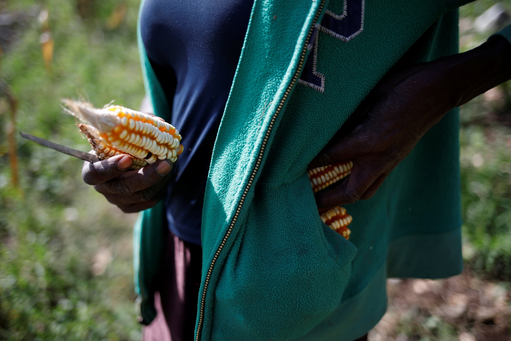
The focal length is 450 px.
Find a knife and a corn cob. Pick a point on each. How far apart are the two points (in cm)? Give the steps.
Knife: at (61, 149), depth ≈ 47.8 cm
Corn cob: at (127, 133), depth ≈ 45.8 cm
Offset across the image ≈ 7.7 cm
Depth offset = 47.8 − 45.8 = 2.0 cm
Distance = √(offset across the image² + depth offset²) = √(7.7² + 2.0²) = 8.0 cm
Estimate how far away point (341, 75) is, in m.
0.466
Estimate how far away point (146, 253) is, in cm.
68.4
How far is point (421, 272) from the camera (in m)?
0.716
